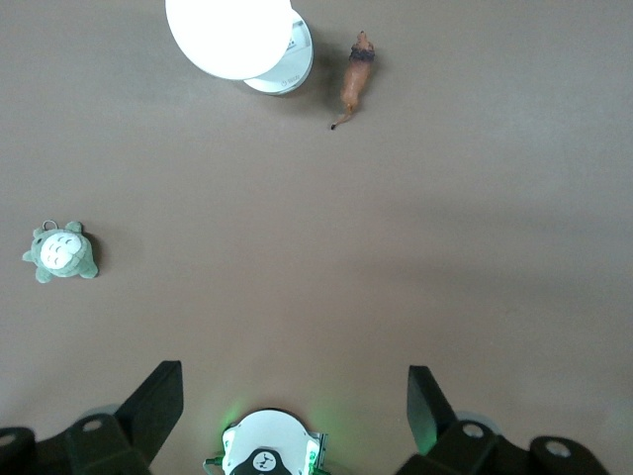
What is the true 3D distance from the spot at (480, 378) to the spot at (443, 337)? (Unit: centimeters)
~11.1 centimeters
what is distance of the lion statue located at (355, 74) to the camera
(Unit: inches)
~20.3 inches
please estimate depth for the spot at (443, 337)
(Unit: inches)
~26.8 inches
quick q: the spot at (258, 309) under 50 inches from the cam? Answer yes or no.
yes
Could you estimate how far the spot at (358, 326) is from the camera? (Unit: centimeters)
~68.0 centimeters
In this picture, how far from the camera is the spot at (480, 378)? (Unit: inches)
~27.6 inches
